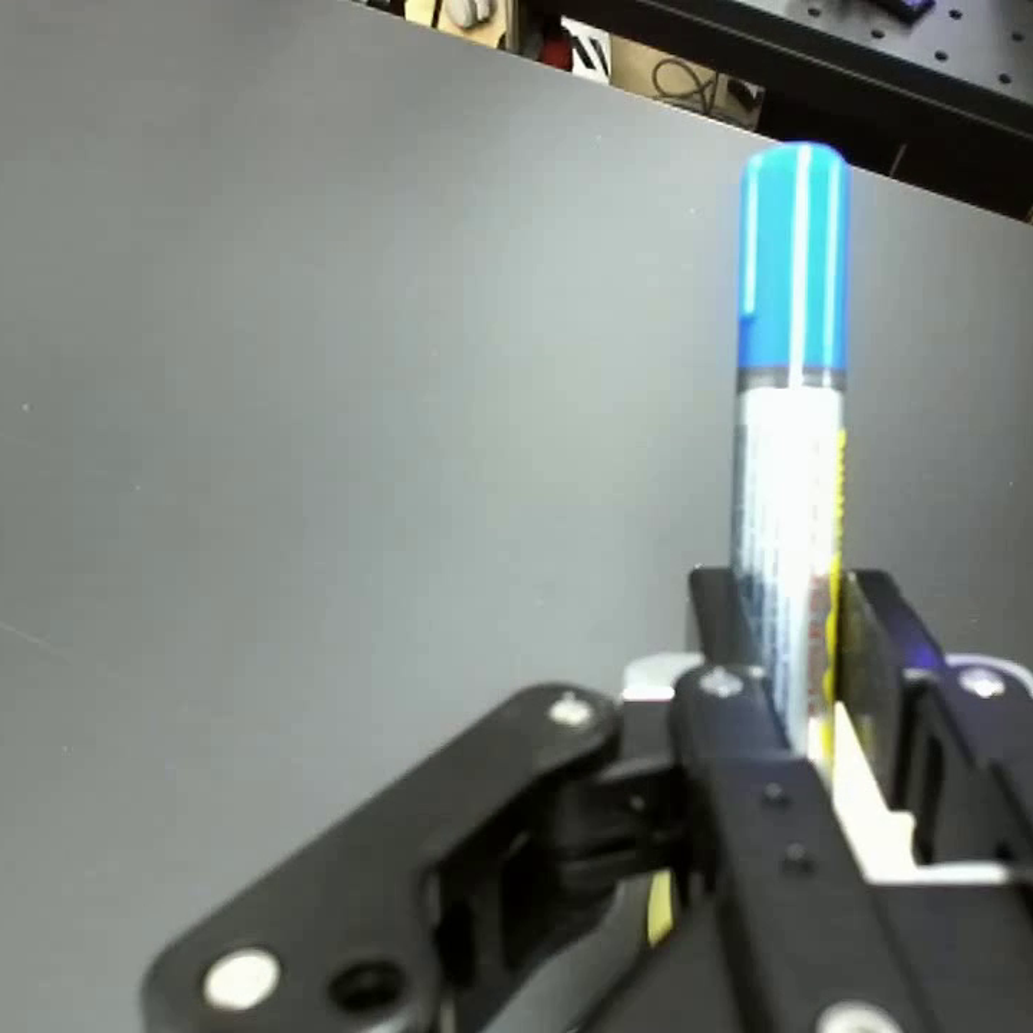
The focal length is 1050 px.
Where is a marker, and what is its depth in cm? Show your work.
Position in the image: (791, 459)
Edges: (735, 444), (844, 447)
Apparent span = √((844 − 735)² + (447 − 444)²) = 109 px
Real span ≈ 1.7 cm
Depth = focal length × real span / apparent span = 1050 × 1.7 / 109 = 16.4 cm
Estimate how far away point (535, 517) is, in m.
0.364
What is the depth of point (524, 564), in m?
0.356
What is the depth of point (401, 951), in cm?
8.6
